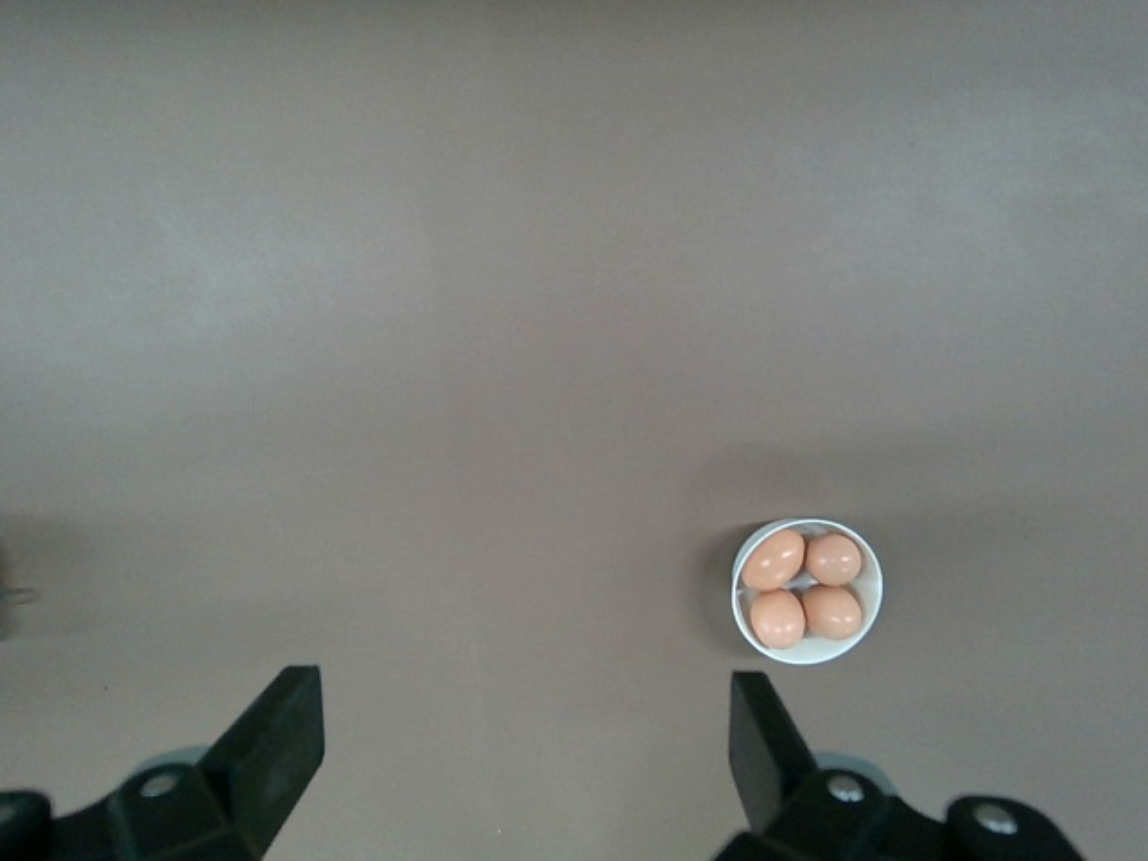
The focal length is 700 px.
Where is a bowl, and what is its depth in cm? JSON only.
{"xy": [815, 650], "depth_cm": 54.6}
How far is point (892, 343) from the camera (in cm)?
55.3
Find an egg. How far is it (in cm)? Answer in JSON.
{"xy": [775, 560], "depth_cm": 53.5}
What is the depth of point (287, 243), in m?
0.533
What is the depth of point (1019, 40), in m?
0.521
